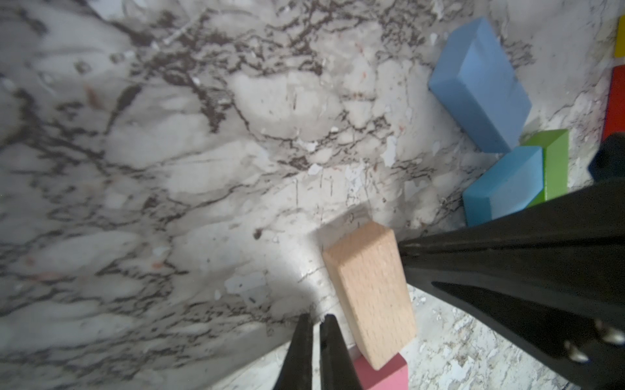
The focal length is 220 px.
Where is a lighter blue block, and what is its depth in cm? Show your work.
Pixel: (504, 186)
Endpoints: (466, 223), (543, 156)
Size in pixels = √((543 - 466)² + (223 - 156)²) = 102 px
Physical size ≈ 6.2 cm
Distance from the camera = focal length · physical size / size in pixels = 220 · 6.2 / 102 = 13.4 cm
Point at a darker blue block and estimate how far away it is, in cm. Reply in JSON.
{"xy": [480, 84], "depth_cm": 10.0}
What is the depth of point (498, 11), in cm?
11.9
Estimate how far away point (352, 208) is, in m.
0.100
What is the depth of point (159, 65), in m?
0.063
